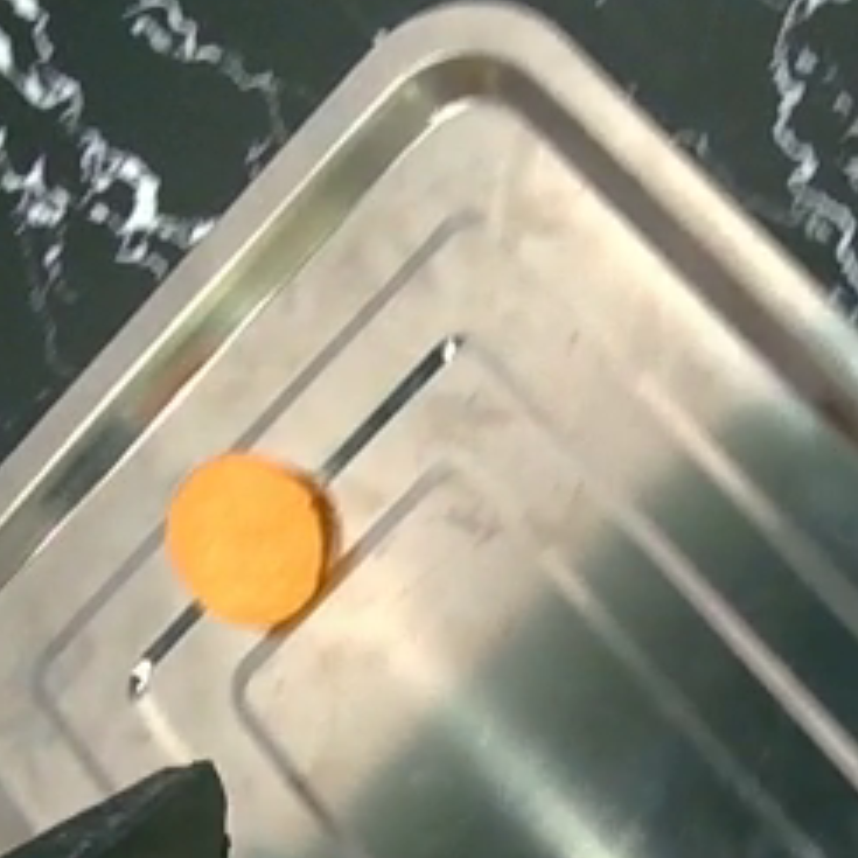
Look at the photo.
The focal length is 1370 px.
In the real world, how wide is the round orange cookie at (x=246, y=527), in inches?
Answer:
2 inches.
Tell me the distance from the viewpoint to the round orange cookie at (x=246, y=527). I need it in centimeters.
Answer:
34 centimeters.
